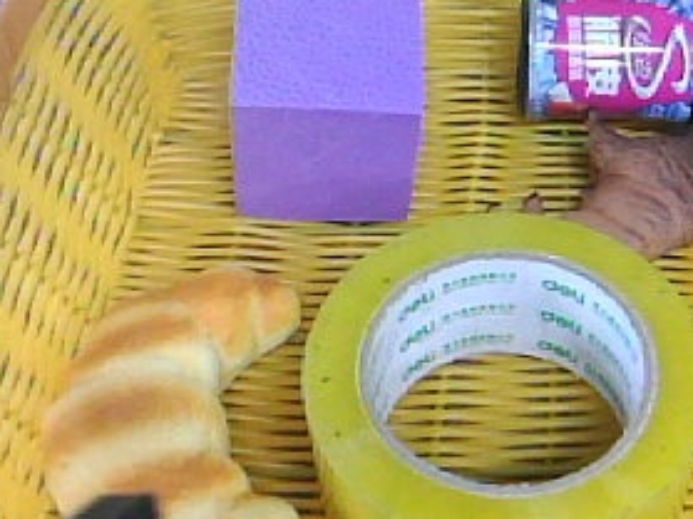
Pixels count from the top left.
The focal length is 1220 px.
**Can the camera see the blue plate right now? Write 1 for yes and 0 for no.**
0

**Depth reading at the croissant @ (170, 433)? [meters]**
0.334

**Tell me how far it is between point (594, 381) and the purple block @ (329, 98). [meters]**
0.121

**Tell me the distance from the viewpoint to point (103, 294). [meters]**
0.409

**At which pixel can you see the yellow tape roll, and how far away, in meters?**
(507, 413), 0.381 m

